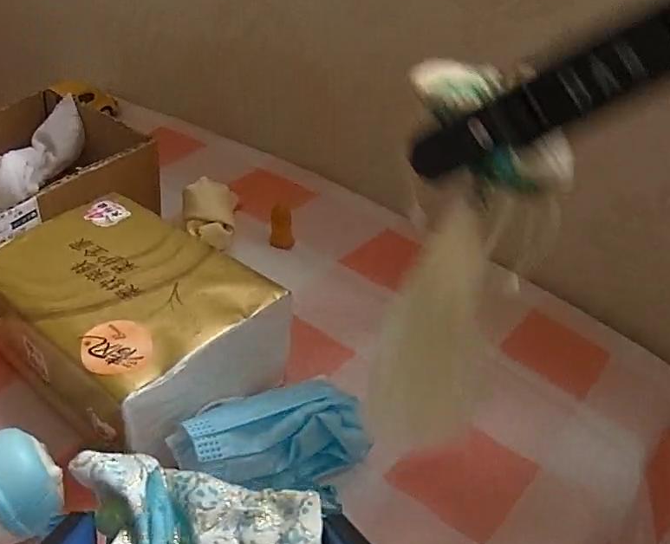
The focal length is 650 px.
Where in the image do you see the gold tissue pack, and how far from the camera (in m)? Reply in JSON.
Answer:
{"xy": [130, 304], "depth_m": 0.263}

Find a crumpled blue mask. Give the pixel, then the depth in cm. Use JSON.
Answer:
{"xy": [277, 434], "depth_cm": 25.7}

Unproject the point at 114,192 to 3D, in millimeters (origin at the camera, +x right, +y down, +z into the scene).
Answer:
(-119, -46, 341)

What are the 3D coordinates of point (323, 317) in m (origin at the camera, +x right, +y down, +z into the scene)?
(-0.006, 0.025, 0.360)

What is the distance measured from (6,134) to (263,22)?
207 mm

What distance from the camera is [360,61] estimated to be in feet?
1.414

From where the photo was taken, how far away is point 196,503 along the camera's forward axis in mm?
131

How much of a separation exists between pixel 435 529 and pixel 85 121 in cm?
34.4

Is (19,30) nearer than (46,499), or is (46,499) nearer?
(46,499)

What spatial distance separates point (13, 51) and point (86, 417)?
2.021 feet

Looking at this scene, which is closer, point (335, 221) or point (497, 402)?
point (497, 402)

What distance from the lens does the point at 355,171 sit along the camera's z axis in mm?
476

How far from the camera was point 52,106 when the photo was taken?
434 mm

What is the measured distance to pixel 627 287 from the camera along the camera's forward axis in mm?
378

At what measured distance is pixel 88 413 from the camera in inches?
9.76

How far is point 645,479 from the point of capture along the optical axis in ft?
0.980

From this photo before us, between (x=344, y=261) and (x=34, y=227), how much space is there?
0.613ft

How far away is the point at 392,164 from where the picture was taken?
17.86 inches

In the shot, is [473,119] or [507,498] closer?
[473,119]

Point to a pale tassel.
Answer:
[433, 330]
